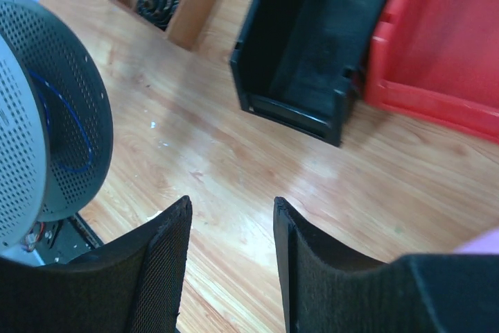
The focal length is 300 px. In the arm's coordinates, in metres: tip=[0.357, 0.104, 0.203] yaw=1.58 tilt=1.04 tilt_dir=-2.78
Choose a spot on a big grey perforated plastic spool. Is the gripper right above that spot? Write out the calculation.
Big grey perforated plastic spool: pixel (2, 155)
Going straight down, the gripper lands at: (330, 195)
Error right in the picture ≈ -0.149 m
Error up in the picture ≈ 0.026 m
Picture right, in the arm's axes = (cos(yaw), sin(yaw)) = (cos(1.58), sin(1.58)) = (-0.009, 1.000)
Picture up, in the arm's axes = (-sin(yaw), cos(yaw)) = (-1.000, -0.009)
Move = error right × picture right + error up × picture up = -0.149 × (-0.009, 1.000) + 0.026 × (-1.000, -0.009) = (-0.025, -0.149) m
New position = tip + move = (0.357, 0.104) + (-0.025, -0.149) = (0.332, -0.045) m
Distance to move = √((-0.025)² + (-0.149)²) = 0.151 m
Lined up (within 0.02 m)? 0.151 ≥ 0.02, so no
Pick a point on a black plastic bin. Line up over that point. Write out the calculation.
Black plastic bin: pixel (302, 45)
Going straight down, the gripper lands at: (330, 195)
Error right in the picture ≈ -0.025 m
Error up in the picture ≈ 0.167 m
Picture right, in the arm's axes = (cos(yaw), sin(yaw)) = (cos(1.58), sin(1.58)) = (-0.009, 1.000)
Picture up, in the arm's axes = (-sin(yaw), cos(yaw)) = (-1.000, -0.009)
Move = error right × picture right + error up × picture up = -0.025 × (-0.009, 1.000) + 0.167 × (-1.000, -0.009) = (-0.167, -0.027) m
New position = tip + move = (0.357, 0.104) + (-0.167, -0.027) = (0.190, 0.077) m
Distance to move = √((-0.167)² + (-0.027)²) = 0.169 m
Lined up to begin with (within 0.02 m)? 0.169 ≥ 0.02, so no
